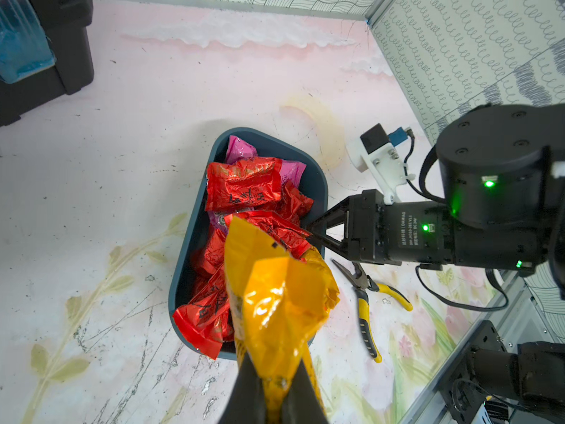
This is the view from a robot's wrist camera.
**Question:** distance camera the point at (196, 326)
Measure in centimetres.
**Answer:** Somewhere near 20.5 centimetres.

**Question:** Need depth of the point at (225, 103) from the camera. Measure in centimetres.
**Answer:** Roughly 38.1 centimetres from the viewpoint.

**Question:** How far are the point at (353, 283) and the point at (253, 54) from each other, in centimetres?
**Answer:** My estimate is 41.7 centimetres.

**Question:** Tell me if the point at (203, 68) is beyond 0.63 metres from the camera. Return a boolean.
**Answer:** false

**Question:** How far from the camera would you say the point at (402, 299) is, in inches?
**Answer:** Estimated at 16.1 inches.

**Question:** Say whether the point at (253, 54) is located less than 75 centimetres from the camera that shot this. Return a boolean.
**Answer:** true

